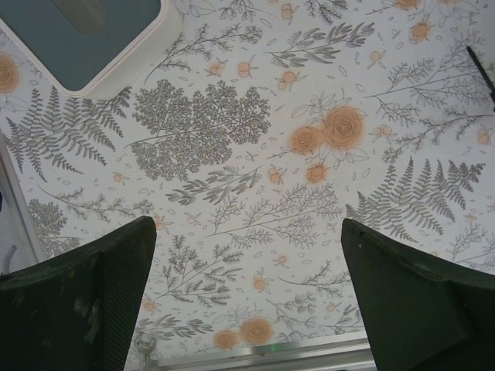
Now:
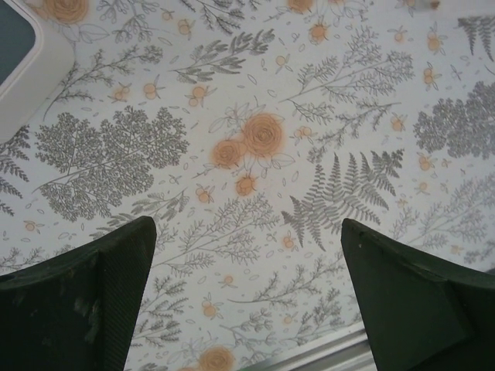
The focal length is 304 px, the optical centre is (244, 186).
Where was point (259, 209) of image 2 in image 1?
[325, 198]
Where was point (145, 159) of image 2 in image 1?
[228, 133]
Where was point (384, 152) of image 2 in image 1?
[463, 164]
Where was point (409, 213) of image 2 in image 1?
[476, 230]
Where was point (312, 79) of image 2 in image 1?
[403, 79]
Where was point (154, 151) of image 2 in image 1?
[237, 127]
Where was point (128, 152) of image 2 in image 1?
[213, 124]
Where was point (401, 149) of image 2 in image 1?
[482, 163]
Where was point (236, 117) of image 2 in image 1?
[320, 106]
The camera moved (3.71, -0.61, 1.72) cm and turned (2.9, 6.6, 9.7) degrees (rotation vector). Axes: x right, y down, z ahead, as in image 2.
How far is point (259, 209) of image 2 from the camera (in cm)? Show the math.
In image 1: (325, 198)
Lens distortion: small
Without the rotation = (325, 198) rotated by (-2.9, -6.6, -9.7) degrees = (291, 202)
Parallax in x = 291 - 259 = 32 px
Pixels from centre = 291 - 244 = 47 px
Depth = (focal length * move right - pixels from centre * move ahead) / parallax = (304 * 3.71 - 47 * 1.72) / 32 = (1127.84 - 80.84) / 32 = 1047 / 32 = 32.7 cm
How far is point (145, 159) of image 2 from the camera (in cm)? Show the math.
In image 1: (228, 133)
Lens distortion: small
Without the rotation = (228, 133) rotated by (-2.9, -6.6, -9.7) degrees = (185, 154)
Parallax in x = 185 - 145 = 40 px
Pixels from centre = 185 - 244 = -59 px
Depth = (focal length * move right - pixels from centre * move ahead) / parallax = (304 * 3.71 - (-59) * 1.72) / 40 = (1127.84 - (-101.48)) / 40 = 1229.32 / 40 = 30.7 cm
